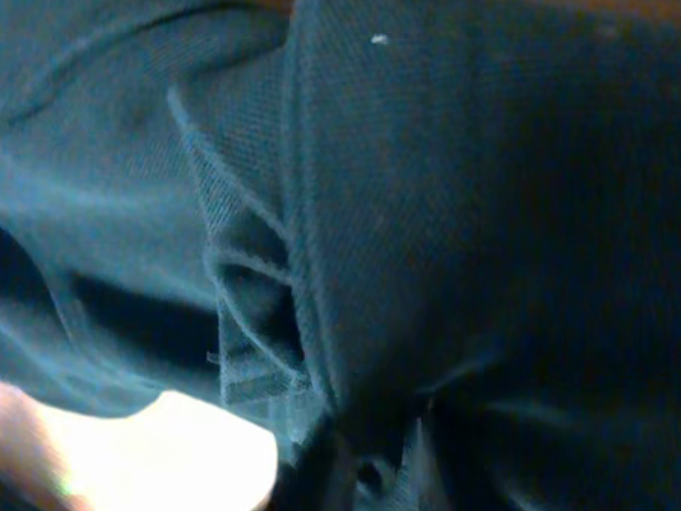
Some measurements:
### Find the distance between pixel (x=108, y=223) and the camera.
5.2 in

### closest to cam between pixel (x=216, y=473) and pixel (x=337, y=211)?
pixel (x=337, y=211)

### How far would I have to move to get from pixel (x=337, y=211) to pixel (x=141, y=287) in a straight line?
3.2 in

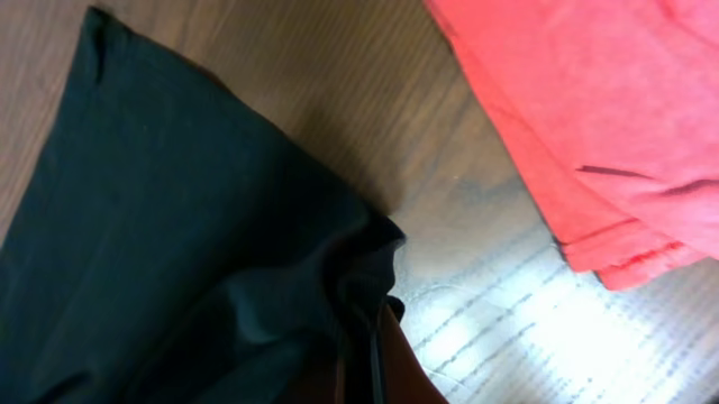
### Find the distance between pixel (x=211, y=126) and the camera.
9.4 in

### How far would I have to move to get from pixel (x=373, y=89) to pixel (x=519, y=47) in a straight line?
3.3 in

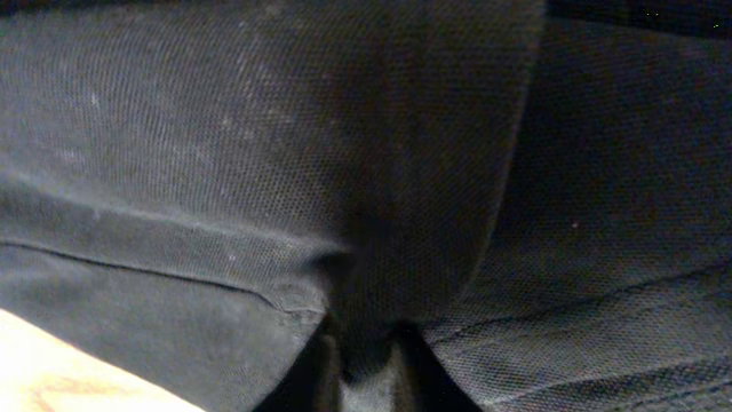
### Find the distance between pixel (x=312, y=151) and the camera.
3.2 in

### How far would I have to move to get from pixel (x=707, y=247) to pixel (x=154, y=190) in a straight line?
4.9 in

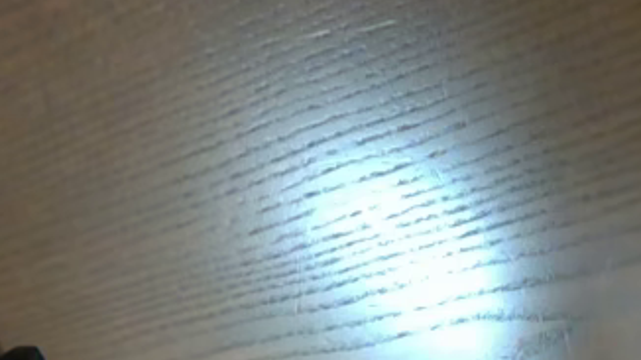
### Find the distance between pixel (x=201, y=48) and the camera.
7.5 in

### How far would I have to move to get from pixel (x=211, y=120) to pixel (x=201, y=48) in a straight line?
0.9 in

